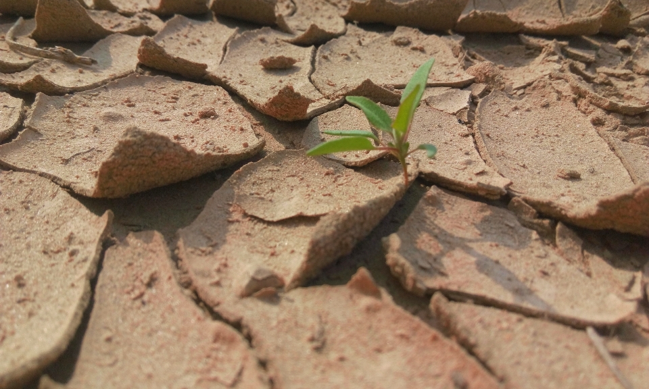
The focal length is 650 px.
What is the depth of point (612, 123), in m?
0.322
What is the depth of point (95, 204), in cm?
26.2
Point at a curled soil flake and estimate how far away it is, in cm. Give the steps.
Position in the image: (505, 264)
Edges: (385, 238), (637, 304)
Apparent size = √((637 − 385)² + (304 − 238)²) = 260 px
Real size ≈ 9.4 cm
Depth = focal length × real size / apparent size = 650 × 9.4 / 260 = 23.5 cm
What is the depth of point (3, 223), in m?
0.256
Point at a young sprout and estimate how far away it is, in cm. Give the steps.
Position in the image: (383, 124)
Edges: (311, 155), (433, 62)
Apparent size = √((433 − 311)² + (155 − 62)²) = 153 px
Real size ≈ 6.0 cm
Depth = focal length × real size / apparent size = 650 × 6.0 / 153 = 25.5 cm
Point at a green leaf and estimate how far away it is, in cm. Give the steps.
Position in the image: (342, 146)
Edges: (306, 152), (371, 142)
Apparent size = √((371 − 306)² + (152 − 142)²) = 66 px
Real size ≈ 2.5 cm
Depth = focal length × real size / apparent size = 650 × 2.5 / 66 = 24.6 cm
